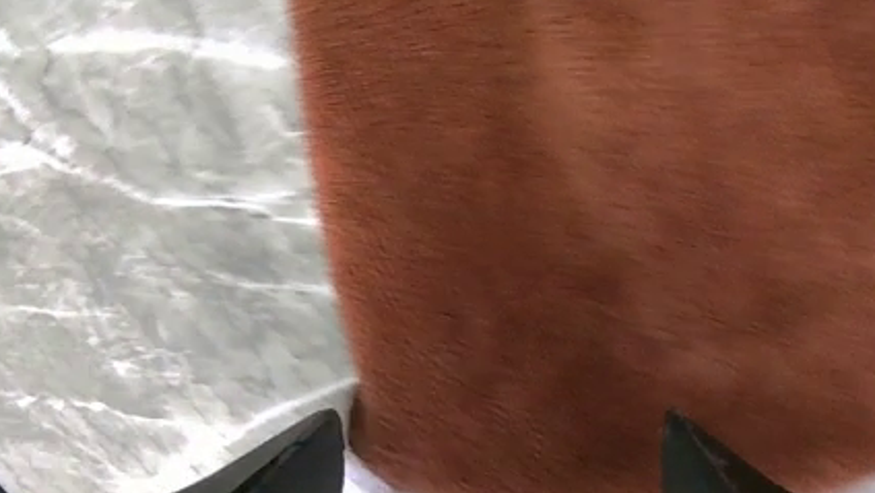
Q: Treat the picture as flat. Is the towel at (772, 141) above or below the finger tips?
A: above
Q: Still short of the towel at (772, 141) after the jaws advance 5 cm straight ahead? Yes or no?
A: no
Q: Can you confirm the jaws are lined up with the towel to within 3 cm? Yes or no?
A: no
